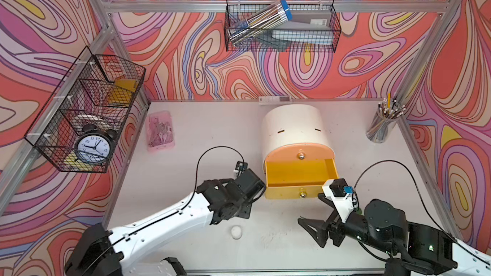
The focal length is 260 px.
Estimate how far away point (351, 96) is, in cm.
126.0
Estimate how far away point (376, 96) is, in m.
1.267
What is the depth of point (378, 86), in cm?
121.6
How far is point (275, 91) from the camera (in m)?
1.239
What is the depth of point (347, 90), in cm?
123.4
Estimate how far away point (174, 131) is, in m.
1.114
